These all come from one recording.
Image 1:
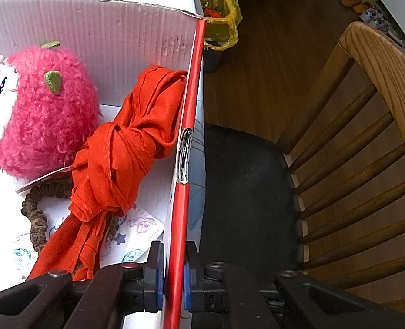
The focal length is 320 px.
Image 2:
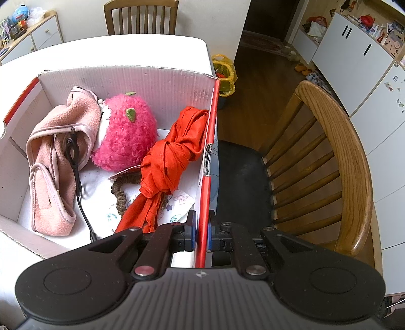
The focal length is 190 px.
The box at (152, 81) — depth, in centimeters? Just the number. 18.0
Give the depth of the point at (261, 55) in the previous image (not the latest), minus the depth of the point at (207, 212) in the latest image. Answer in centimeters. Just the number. 123.0
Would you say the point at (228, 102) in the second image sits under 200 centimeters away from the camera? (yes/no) Yes.
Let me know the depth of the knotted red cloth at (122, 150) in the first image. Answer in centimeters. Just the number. 18.5
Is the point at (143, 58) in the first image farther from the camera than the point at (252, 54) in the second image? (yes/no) No.
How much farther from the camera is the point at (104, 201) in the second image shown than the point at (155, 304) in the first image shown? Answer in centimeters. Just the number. 11.6
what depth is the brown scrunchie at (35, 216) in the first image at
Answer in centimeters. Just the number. 20.6
